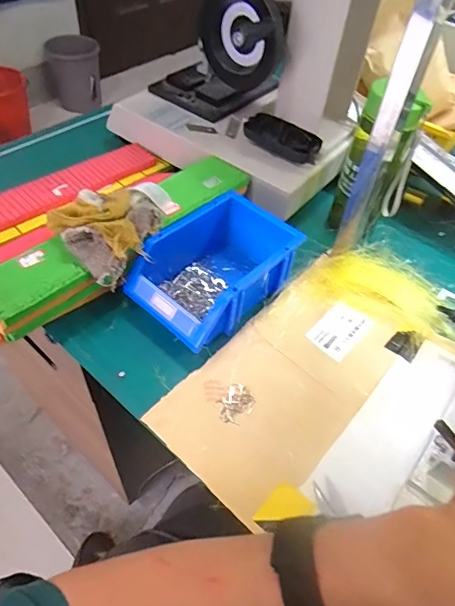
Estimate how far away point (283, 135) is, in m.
0.590
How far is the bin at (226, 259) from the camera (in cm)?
49.8
